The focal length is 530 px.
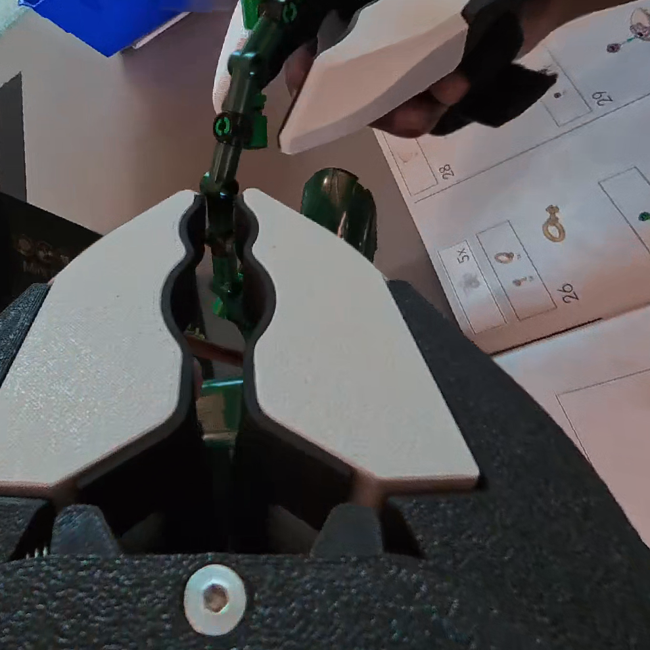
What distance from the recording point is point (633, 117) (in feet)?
0.982

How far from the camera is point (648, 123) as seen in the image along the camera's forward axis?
297 mm

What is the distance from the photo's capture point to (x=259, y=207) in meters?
0.113

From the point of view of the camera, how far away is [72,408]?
7.0 cm

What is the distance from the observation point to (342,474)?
0.232 ft

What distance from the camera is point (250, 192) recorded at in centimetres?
11.8

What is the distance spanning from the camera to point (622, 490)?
11.07 inches

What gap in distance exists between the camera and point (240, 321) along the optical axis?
0.510ft
